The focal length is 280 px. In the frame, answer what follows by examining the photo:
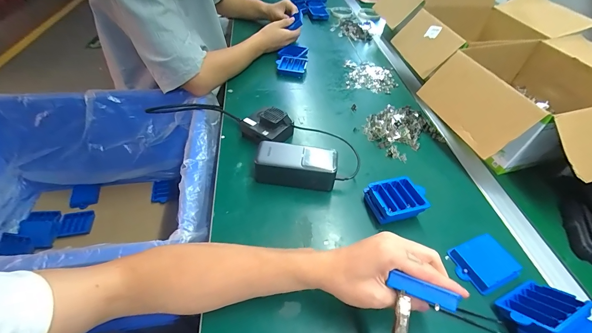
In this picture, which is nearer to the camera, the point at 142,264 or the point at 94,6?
the point at 142,264

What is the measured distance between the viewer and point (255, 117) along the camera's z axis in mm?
512

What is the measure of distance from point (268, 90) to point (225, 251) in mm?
427

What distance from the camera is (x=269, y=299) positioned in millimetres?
333

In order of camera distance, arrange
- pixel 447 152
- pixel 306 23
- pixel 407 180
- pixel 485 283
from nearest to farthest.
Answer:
pixel 485 283, pixel 407 180, pixel 447 152, pixel 306 23

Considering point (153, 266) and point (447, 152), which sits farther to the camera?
point (447, 152)

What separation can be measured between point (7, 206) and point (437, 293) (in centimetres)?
86.8

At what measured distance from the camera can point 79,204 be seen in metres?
0.713

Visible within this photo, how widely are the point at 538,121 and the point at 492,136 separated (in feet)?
0.194

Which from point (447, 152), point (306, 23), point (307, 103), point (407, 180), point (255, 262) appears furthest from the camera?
point (306, 23)

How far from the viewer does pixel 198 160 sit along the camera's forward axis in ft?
1.583

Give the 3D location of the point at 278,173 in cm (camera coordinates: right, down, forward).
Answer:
(-2.8, 1.1, 43.9)

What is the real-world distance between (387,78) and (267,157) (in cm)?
43.4

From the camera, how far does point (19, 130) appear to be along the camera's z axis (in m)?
0.584

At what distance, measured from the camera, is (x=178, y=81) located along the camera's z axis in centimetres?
55.9

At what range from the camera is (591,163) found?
0.393 meters

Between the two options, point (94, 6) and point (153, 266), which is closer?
point (153, 266)

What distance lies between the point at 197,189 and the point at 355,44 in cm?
64.2

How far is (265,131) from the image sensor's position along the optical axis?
1.623 feet

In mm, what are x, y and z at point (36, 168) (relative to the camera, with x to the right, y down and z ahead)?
(-619, 4, 661)

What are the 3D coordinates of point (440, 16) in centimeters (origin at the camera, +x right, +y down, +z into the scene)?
(36.8, -38.1, 70.6)

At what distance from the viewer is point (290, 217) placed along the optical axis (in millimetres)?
415

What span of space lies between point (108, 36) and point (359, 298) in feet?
2.477
